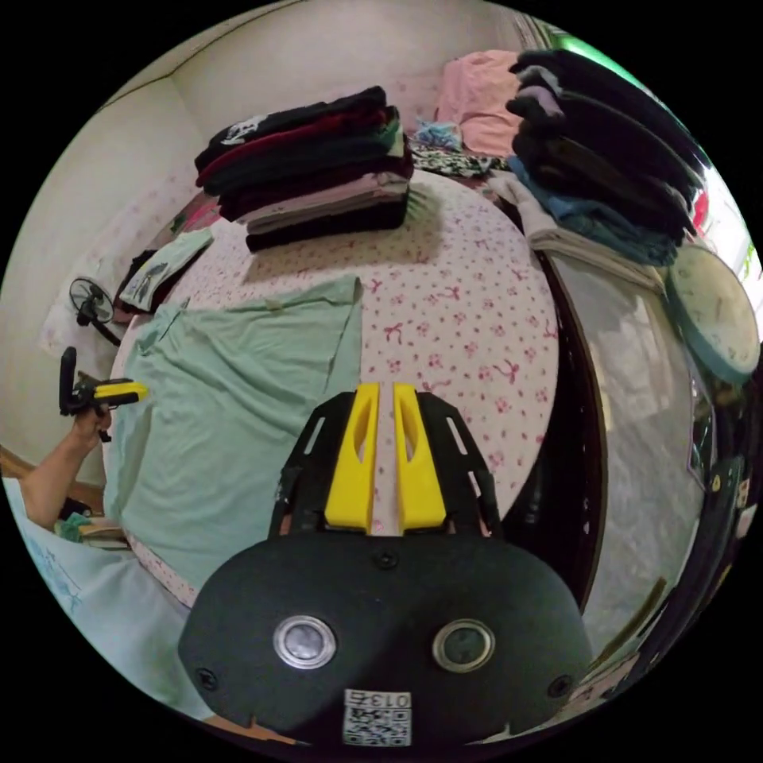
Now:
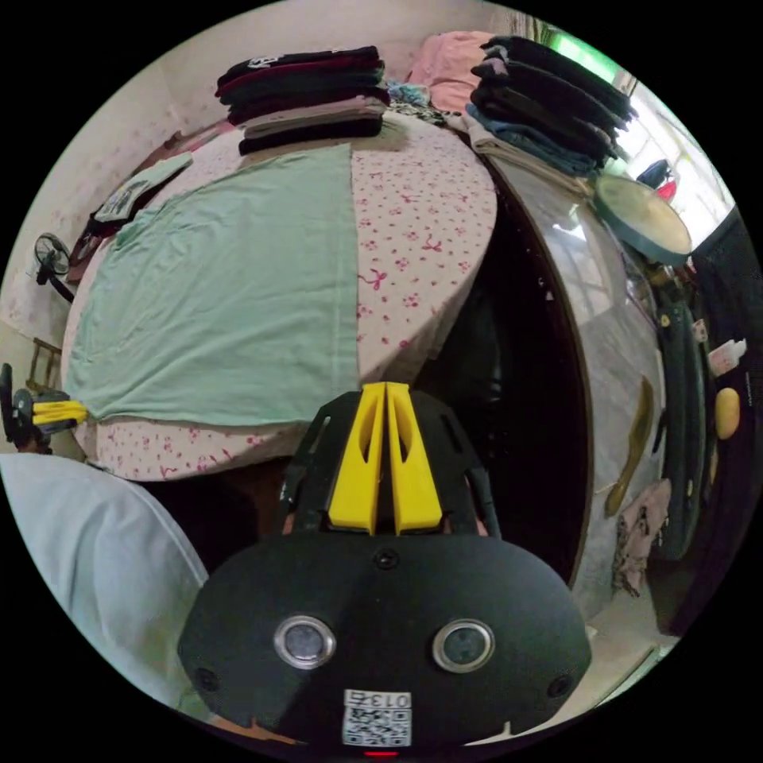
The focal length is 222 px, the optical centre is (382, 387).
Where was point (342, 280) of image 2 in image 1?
hidden
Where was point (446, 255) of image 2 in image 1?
hidden
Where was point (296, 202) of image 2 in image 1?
[292, 386]
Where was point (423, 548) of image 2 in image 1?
on the gripper
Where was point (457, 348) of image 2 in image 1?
hidden
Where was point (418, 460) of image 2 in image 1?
moved
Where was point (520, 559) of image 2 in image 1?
on the gripper
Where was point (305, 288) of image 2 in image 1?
hidden
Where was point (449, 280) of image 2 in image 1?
hidden
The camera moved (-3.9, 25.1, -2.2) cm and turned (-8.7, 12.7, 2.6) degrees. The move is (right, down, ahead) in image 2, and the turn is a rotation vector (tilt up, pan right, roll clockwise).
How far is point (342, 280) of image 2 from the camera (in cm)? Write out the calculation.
In image 1: hidden, so can't triangulate
Depth ≈ 22.8 cm
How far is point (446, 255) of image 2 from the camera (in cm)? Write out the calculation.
In image 1: hidden, so can't triangulate
Depth ≈ 24.3 cm
